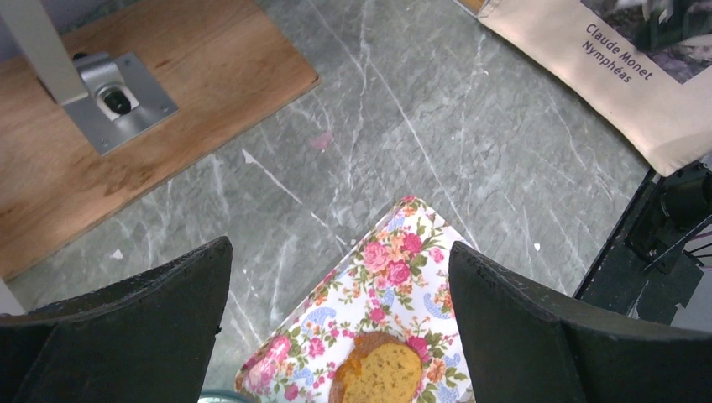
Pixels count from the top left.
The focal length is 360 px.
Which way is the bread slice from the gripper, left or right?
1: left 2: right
2: right
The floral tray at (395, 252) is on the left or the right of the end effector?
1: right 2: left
1: right
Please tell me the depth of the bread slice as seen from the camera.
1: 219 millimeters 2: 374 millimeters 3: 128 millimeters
2: 374 millimeters
